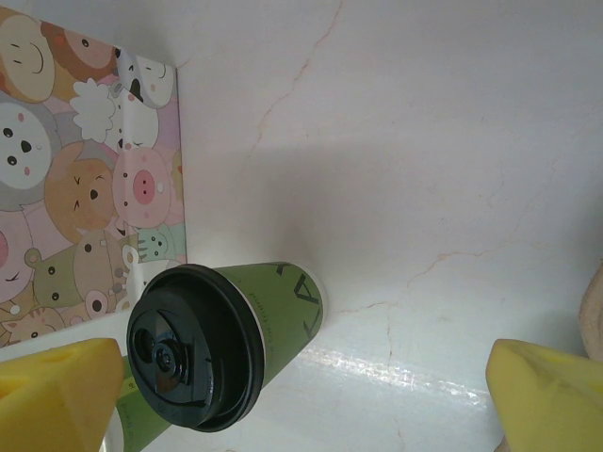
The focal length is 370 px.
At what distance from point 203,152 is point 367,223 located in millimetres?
165

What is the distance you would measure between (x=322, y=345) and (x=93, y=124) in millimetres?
236

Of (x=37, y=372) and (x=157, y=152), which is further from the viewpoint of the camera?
(x=157, y=152)

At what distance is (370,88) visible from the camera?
24.8cm

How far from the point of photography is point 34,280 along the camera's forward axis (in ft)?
0.758

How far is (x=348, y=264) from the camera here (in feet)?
0.871

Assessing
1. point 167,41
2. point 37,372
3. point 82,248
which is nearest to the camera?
point 37,372

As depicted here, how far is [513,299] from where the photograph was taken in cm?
21.4

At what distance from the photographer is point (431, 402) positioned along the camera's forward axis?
24.2cm

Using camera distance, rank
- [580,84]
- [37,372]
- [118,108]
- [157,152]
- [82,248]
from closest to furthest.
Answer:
[37,372] < [580,84] < [82,248] < [118,108] < [157,152]

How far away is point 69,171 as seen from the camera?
252 mm

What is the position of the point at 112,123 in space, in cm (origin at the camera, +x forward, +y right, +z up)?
(28.3, -14.4, 7.9)

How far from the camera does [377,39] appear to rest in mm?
243

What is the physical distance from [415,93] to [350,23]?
7.0cm

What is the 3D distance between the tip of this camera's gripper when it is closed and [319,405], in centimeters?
22.0

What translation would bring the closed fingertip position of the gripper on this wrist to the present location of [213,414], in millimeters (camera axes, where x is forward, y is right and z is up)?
(85, -43, -58)

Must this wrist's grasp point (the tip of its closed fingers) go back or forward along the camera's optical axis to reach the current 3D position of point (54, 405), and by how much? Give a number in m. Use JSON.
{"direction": "back", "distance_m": 0.023}

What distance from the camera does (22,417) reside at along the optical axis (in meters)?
0.063

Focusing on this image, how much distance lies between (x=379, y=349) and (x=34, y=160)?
0.258 metres

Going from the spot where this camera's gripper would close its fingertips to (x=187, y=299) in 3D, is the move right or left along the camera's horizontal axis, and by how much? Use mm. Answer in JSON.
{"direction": "left", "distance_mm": 56}

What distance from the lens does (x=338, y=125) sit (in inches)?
10.30

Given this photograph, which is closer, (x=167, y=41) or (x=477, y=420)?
(x=477, y=420)

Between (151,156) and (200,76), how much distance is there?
0.083 metres

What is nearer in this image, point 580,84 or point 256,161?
point 580,84

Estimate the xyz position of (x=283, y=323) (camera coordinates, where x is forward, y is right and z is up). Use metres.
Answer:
(0.210, -0.009, -0.055)

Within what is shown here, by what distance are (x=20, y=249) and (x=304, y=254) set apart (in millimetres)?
185

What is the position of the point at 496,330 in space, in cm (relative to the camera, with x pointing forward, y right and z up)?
(21.9, 11.7, -6.3)
